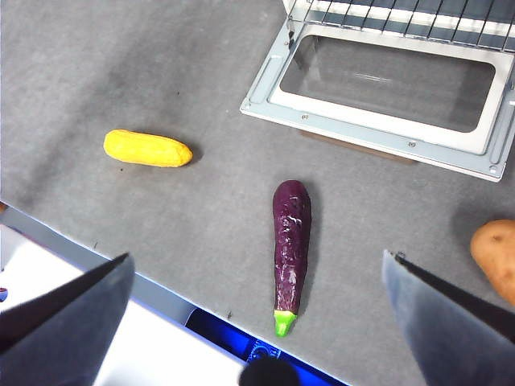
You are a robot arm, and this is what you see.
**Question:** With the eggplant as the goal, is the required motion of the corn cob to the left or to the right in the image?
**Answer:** right

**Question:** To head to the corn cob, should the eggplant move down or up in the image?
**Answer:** up

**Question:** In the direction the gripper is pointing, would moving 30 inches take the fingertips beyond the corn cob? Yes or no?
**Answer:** yes

